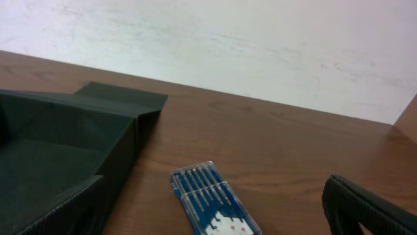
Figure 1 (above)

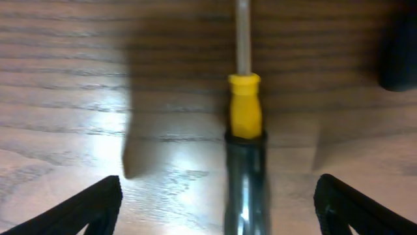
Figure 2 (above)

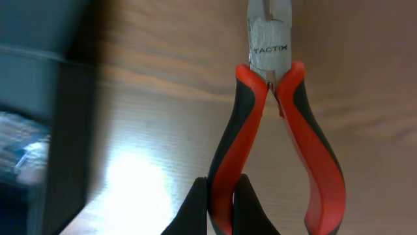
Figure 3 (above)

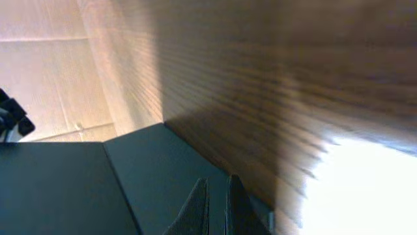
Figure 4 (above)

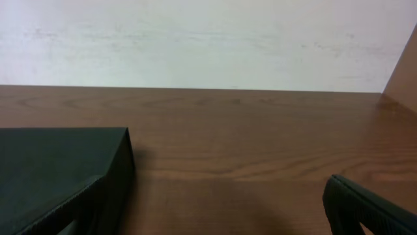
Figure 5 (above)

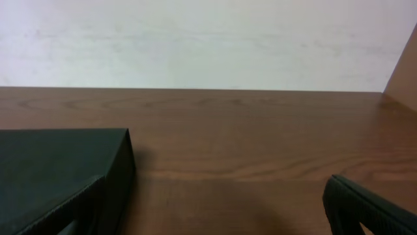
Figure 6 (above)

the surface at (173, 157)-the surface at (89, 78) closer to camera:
the surface at (173, 157)
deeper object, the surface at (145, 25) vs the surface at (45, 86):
the surface at (45, 86)
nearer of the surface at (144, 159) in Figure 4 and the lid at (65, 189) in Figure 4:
the lid at (65, 189) in Figure 4
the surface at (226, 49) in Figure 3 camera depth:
25 cm
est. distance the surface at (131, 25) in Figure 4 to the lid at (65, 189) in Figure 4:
22 cm
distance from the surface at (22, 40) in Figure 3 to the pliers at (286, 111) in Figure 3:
21 cm
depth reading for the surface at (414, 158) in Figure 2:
10 cm
